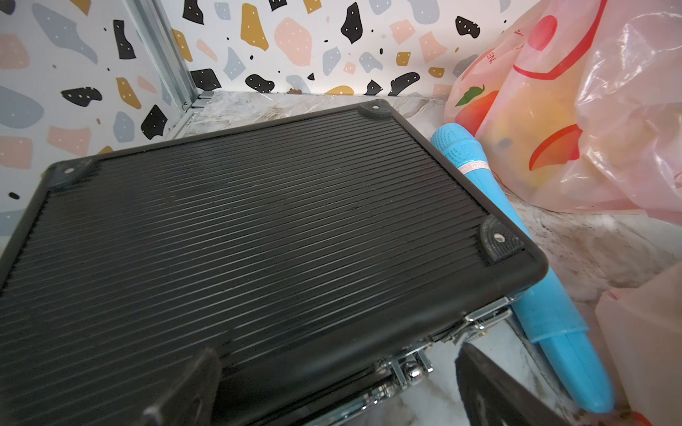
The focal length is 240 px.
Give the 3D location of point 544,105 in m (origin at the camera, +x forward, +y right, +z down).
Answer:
(0.197, 0.171, -0.090)

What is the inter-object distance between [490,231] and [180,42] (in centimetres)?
47.1

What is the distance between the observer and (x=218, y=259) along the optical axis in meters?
0.13

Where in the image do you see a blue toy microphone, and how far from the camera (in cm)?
(545, 302), 15.1 cm

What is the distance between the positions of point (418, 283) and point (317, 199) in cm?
8.0

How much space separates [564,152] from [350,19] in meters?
0.31

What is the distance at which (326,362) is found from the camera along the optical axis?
0.10 m

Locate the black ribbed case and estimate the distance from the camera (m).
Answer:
(240, 240), 0.142 m

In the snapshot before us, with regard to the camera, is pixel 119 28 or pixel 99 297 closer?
pixel 99 297

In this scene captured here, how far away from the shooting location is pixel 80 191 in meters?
0.17

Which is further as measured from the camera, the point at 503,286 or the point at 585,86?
the point at 585,86

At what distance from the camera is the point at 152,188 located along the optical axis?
0.551 feet

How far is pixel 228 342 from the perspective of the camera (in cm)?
10.8

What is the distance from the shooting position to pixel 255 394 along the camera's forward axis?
3.79 inches

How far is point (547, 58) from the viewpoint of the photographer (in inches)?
7.55

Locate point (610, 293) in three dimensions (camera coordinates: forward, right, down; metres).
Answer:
(0.185, 0.213, 0.052)

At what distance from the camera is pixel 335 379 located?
10.0 cm

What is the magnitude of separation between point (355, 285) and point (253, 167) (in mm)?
117
